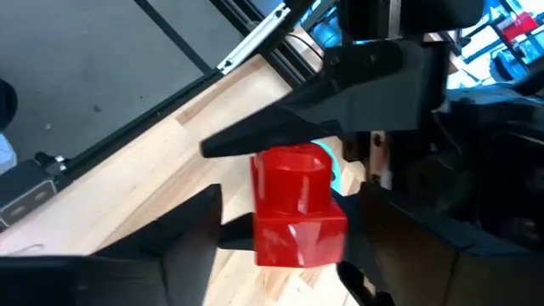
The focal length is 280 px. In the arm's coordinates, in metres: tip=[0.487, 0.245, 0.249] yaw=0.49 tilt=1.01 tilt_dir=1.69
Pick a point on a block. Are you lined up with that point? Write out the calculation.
Block: pixel (296, 208)
Spot straight below the gripper: (297, 198)
Gap right in the image ≈ -0.006 m
Gap up in the image ≈ -0.007 m
Image right, in the arm's axes = (cos(yaw), sin(yaw)) = (cos(0.49), sin(0.49)) = (0.882, 0.471)
Image up, in the arm's axes = (-sin(yaw), cos(yaw)) = (-0.471, 0.882)
Move = gap right · image right + gap up · image up = -0.006 · (0.882, 0.471) + (-0.007) · (-0.471, 0.882) = (-0.002, -0.009) m
New position = tip + move = (0.487, 0.245) + (-0.002, -0.009) = (0.485, 0.236) m
Distance to move = √((-0.002)² + (-0.009)²) = 0.009 m
Lined up (within 0.02 m)? 0.009 < 0.02, so yes
